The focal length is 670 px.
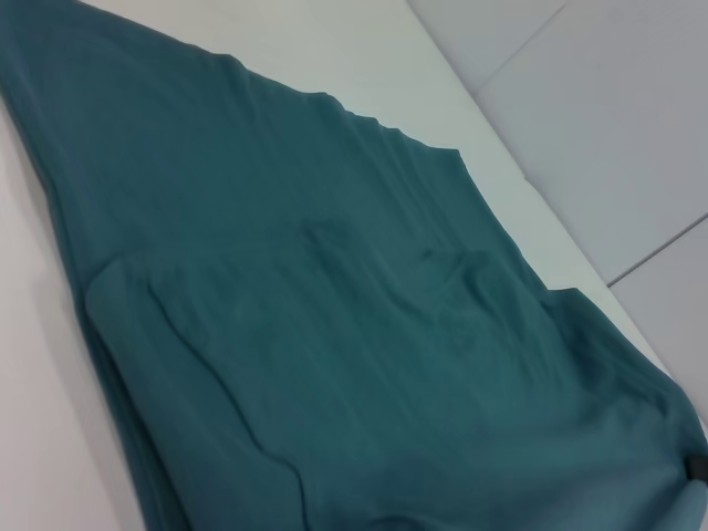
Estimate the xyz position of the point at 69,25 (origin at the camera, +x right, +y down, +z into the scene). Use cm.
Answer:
(-15.1, -13.3, 36.9)

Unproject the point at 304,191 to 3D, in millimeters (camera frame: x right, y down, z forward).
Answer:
(-28, -51, 441)

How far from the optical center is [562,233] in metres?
0.944

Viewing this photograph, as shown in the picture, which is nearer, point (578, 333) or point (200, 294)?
point (200, 294)

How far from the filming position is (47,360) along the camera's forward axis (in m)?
0.234

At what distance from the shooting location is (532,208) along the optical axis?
91.3 cm

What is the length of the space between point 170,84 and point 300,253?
5.13 inches

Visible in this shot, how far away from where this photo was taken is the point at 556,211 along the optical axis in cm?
98.8

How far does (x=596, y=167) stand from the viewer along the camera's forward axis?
3.161ft

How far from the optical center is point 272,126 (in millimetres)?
472

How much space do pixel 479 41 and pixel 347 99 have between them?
563 millimetres

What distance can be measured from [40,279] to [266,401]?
0.101 m

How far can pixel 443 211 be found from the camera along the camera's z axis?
59.6 cm

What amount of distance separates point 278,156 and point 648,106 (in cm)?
68.0

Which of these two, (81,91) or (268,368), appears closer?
(268,368)

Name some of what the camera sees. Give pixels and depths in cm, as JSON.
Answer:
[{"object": "blue shirt", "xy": [333, 322], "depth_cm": 36.4}]

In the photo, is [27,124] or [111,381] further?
[27,124]

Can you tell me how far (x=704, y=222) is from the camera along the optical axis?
86.4cm
